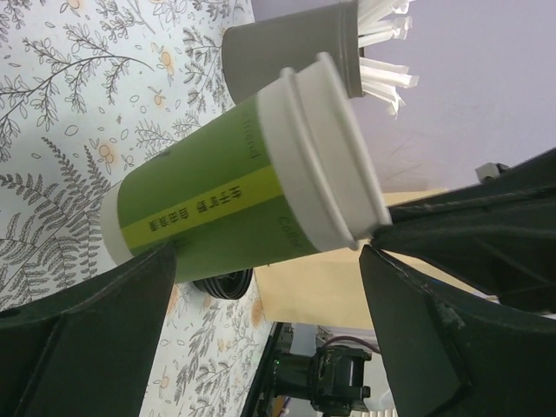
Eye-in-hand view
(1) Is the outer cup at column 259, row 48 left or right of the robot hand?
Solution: Left.
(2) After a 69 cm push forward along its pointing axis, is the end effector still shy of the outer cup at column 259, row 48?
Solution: no
